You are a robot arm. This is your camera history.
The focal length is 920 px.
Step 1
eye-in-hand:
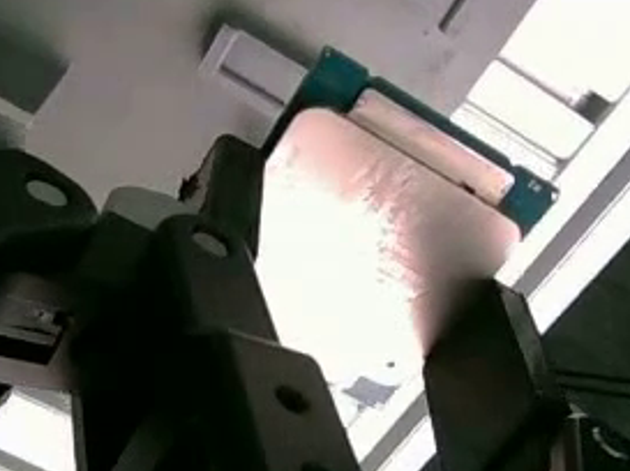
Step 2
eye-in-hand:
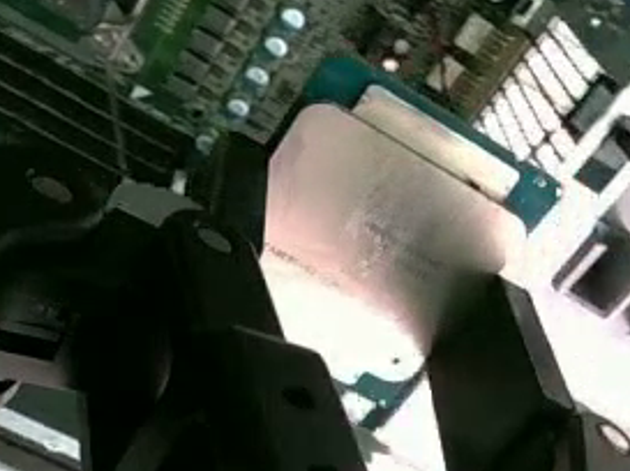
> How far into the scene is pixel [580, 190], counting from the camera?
22.3cm
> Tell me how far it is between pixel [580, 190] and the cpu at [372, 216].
9.1cm
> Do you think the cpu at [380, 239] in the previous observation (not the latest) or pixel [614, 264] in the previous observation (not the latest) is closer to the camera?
the cpu at [380, 239] in the previous observation (not the latest)
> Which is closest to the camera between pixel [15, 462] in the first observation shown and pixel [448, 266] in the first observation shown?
pixel [448, 266] in the first observation shown
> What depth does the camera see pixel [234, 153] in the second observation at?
14.5cm
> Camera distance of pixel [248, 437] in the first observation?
8.1cm
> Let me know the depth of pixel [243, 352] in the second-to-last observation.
9.1cm
